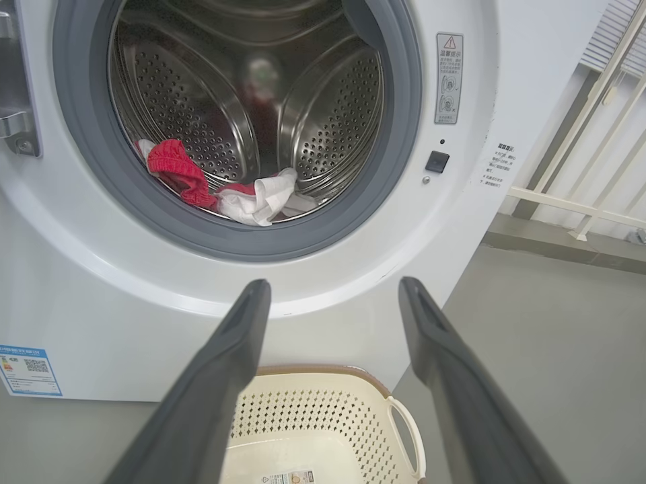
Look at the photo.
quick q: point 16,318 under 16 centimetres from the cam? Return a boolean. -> False
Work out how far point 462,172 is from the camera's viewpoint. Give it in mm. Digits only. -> 344
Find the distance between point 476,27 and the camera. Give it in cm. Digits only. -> 26.9
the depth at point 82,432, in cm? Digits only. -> 45.8
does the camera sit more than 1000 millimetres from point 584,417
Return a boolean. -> False
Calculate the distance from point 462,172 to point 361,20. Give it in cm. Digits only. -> 18.1
